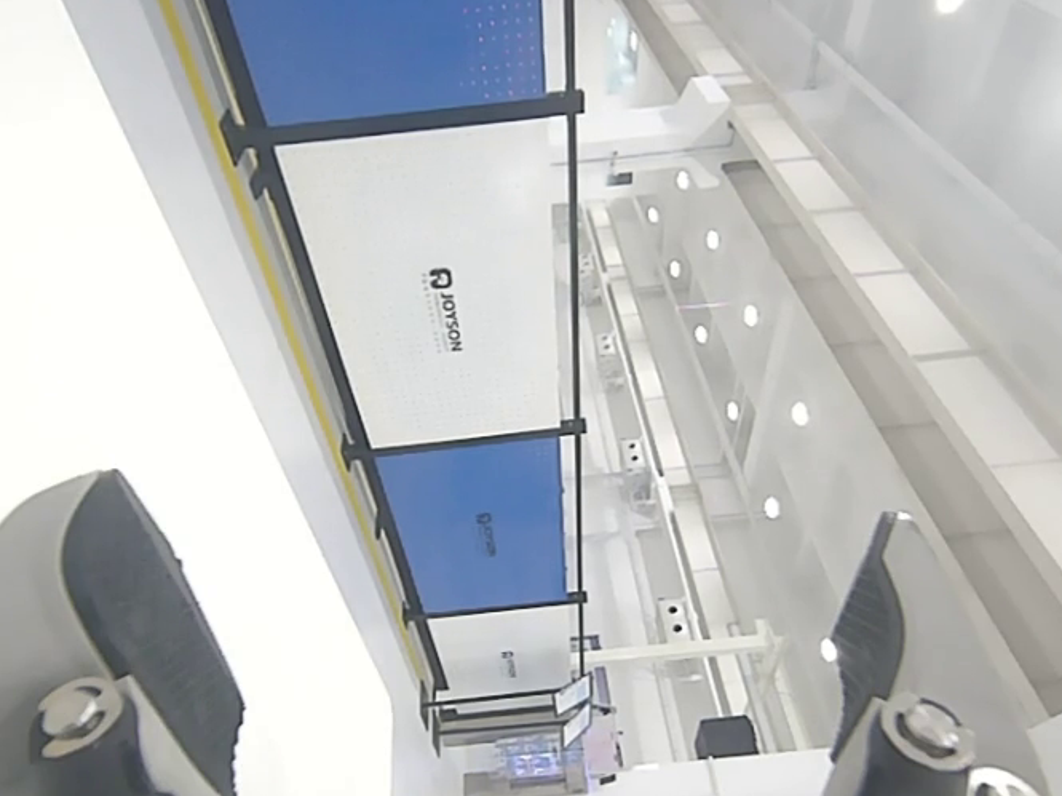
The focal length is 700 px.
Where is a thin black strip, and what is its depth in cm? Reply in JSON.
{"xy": [569, 99], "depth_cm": 177.1}
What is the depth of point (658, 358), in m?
5.959
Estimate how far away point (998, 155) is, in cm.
412.3
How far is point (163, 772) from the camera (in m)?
0.078
